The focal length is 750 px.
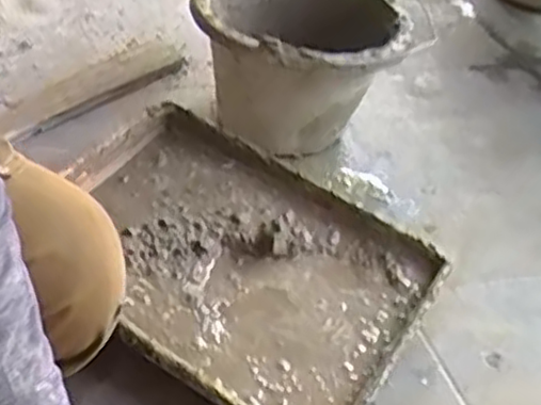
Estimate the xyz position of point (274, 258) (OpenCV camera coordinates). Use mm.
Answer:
(3, 56, 748)

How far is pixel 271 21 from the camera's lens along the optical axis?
40.96 inches

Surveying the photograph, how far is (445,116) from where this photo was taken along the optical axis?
1040mm

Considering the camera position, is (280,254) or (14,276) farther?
(280,254)

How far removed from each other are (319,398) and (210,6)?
0.47 meters

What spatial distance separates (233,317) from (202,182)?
184 mm

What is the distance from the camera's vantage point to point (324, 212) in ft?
2.57

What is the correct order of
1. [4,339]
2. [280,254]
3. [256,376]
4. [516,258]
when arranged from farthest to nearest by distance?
1. [516,258]
2. [280,254]
3. [256,376]
4. [4,339]

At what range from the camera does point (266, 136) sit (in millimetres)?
865

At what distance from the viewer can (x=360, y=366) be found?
664 millimetres

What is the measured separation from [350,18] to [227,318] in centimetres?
44.9

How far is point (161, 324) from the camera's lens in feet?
2.13

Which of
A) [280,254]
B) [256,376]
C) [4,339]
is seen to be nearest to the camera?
[4,339]

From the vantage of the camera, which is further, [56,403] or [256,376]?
[256,376]

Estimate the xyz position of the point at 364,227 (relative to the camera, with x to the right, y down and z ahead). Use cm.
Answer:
(9.3, 2.6, 77.8)

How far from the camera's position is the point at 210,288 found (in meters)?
0.70

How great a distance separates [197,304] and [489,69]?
728 millimetres

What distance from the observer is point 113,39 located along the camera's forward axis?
1083 millimetres

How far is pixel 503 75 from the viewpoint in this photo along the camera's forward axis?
118.1 cm

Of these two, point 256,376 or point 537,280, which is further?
point 537,280

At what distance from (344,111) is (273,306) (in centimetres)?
27.9

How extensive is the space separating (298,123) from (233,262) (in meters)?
0.18

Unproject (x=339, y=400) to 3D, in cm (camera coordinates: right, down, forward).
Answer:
(5.7, 16.5, 62.8)
